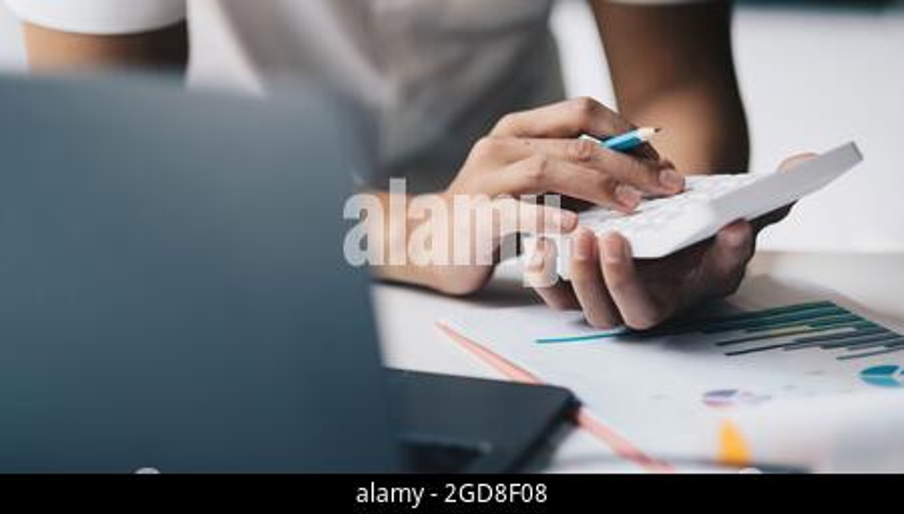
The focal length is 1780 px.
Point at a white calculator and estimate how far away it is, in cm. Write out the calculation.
Position in the image: (712, 207)
Opposite edges: (527, 251), (860, 159)
Span in pixels = √((860 - 527)² + (251 - 159)²) = 345 px
Actual span ≈ 17.0 cm
Depth = focal length · actual span / span in pixels = 1780 · 17.0 / 345 = 87.7 cm
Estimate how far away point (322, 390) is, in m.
0.731
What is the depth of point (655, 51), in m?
1.207
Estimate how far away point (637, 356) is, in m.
0.915
